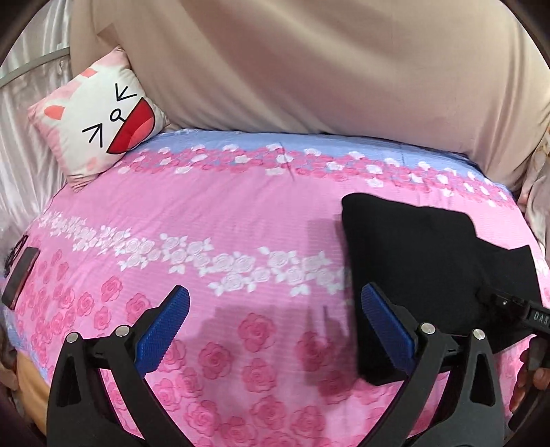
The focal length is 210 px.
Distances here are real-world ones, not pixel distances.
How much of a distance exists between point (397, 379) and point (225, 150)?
509 mm

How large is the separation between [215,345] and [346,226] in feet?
0.654

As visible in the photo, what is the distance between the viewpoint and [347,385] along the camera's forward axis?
5.38 inches

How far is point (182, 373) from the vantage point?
14.4 cm

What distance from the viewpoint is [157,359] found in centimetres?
6.6

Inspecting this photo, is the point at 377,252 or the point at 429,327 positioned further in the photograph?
the point at 377,252

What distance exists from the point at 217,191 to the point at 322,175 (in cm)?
19.1

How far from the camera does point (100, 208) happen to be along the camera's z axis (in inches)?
12.54

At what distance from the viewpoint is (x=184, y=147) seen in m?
0.498

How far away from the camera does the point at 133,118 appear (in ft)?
1.448

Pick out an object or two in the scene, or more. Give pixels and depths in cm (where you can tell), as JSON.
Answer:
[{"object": "cat-face cushion", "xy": [102, 116]}, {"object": "pink floral bedspread", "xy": [213, 213], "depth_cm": 30.5}, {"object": "beige padded headboard", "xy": [343, 69], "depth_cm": 31.1}, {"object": "dark phone-like slab", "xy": [19, 275]}]

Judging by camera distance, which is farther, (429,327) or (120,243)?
(120,243)

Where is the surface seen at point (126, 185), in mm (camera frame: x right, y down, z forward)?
(-324, -82, 375)

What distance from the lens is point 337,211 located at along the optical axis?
308 mm

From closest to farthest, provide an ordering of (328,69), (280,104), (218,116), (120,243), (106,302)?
(106,302)
(120,243)
(328,69)
(280,104)
(218,116)

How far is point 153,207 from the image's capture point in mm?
316

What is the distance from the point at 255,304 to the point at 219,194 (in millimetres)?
203

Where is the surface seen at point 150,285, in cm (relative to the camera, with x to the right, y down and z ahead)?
(-14.7, 7.3, 21.2)
